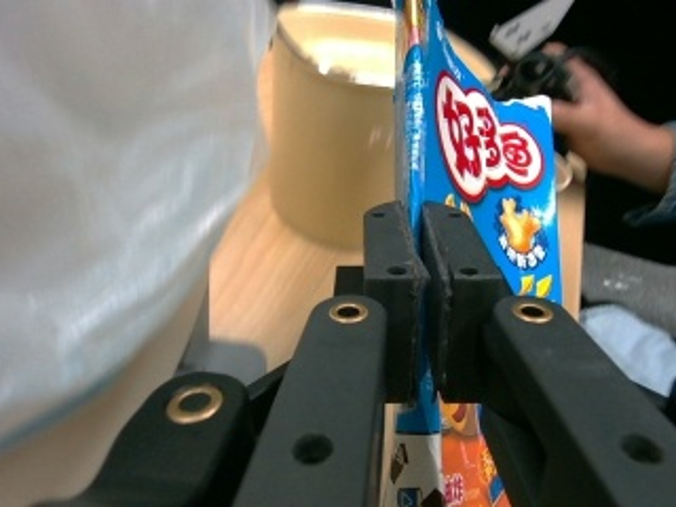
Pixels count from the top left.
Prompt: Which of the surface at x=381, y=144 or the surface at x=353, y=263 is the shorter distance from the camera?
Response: The surface at x=381, y=144

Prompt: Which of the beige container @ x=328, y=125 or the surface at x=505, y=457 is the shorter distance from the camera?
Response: The surface at x=505, y=457

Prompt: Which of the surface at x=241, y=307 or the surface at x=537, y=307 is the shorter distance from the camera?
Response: The surface at x=537, y=307

